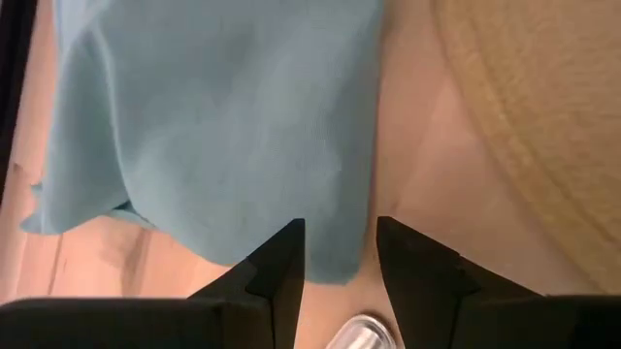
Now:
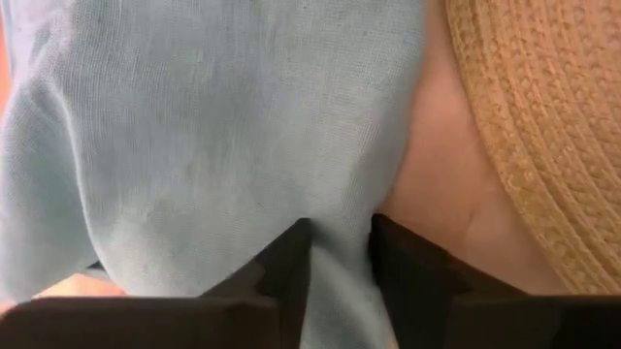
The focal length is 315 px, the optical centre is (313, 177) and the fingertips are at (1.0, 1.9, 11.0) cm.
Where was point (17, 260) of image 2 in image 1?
[59, 194]
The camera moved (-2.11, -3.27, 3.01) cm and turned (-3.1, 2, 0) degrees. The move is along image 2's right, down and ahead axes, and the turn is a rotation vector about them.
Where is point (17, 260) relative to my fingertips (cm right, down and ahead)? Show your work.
Match in image 1: (59, 194)
Lens distortion: small
With the camera's turn undone = (59, 194) rotated by (3.1, -2, 0) degrees = (41, 177)
Shift in y = 177 − 260 = -83 px
Pixels from centre = 177 − 177 = 0 px
Depth = (focal length × move down − pixels from centre × move ahead) ÷ shift = (315 × (-3.27) − 0 × 3.01) ÷ (-83) = (-1030.05 − 0) ÷ (-83) = -1030.05 ÷ (-83) = 12.4 cm
Right of the camera ≈ -11.8 cm
Down from the camera ≈ 3.3 cm
Offset = (right, down, depth) − fingertips = (-11.8, 3.3, 12.4) − (1.0, 1.9, 11.0) = (-12.8, 1.4, 1.4) cm
Between the fingers? no
